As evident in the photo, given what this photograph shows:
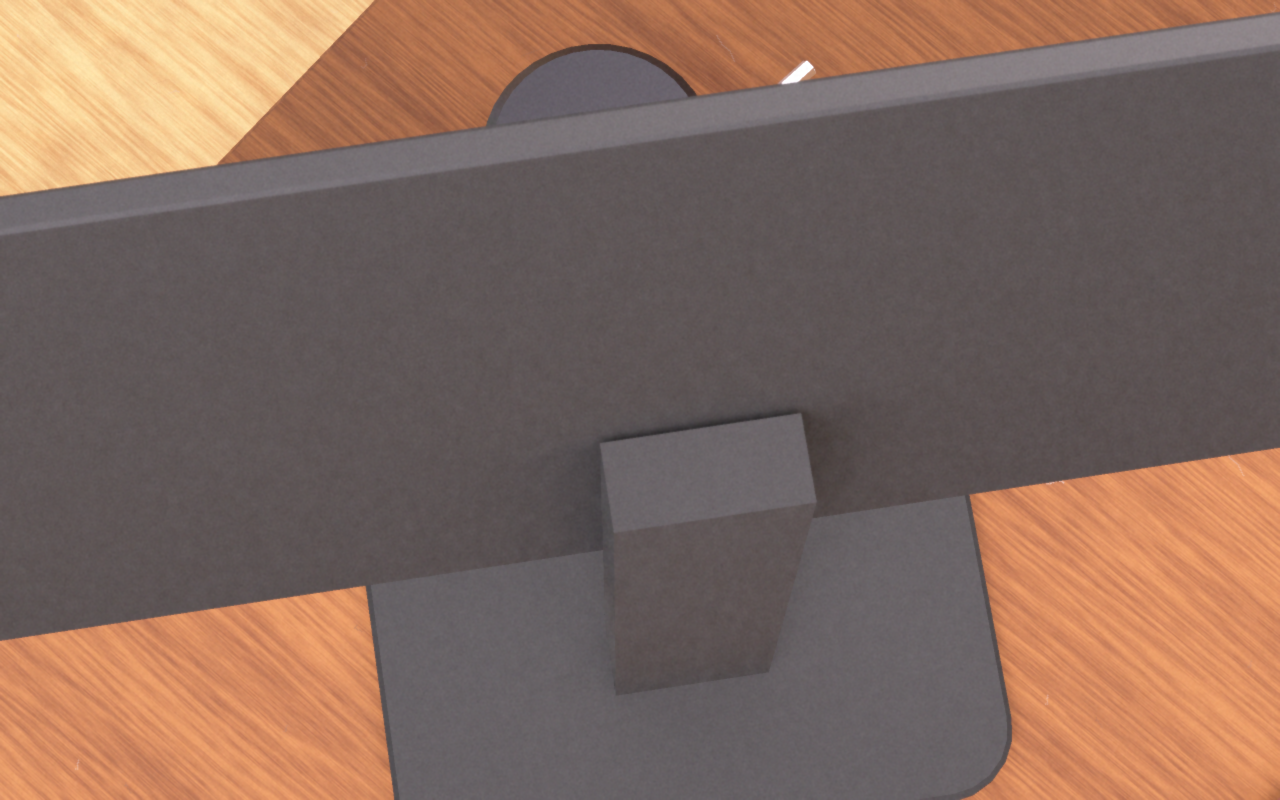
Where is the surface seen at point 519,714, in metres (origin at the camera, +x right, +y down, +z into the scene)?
(-0.043, 0.111, 1.060)

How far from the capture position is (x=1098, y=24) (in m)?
1.139

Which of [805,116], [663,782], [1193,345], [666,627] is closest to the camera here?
[805,116]

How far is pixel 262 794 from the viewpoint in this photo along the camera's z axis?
106.2cm

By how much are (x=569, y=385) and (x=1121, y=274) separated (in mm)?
139

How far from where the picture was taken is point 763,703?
106.2 cm

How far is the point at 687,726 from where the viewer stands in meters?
1.059

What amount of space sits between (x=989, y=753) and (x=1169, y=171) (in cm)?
43.7

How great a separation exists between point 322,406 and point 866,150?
182mm

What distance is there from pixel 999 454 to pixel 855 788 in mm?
195

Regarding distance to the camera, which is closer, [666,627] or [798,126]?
[798,126]

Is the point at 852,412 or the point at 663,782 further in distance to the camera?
the point at 663,782

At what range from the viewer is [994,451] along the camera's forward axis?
2.949 ft

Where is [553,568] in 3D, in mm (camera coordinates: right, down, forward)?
(-31, 60, 1074)

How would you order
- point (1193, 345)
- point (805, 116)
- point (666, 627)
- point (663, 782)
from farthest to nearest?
1. point (663, 782)
2. point (666, 627)
3. point (1193, 345)
4. point (805, 116)

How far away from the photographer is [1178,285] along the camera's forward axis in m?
0.749

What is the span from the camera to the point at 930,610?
3.512ft

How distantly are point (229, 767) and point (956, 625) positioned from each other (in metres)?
0.263

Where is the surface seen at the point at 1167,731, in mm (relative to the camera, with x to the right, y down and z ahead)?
(188, 118, 1070)

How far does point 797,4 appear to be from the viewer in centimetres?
114.0

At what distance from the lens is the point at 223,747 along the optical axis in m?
1.066

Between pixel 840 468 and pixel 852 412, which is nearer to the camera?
pixel 852 412

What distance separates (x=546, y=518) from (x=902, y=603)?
0.219 meters
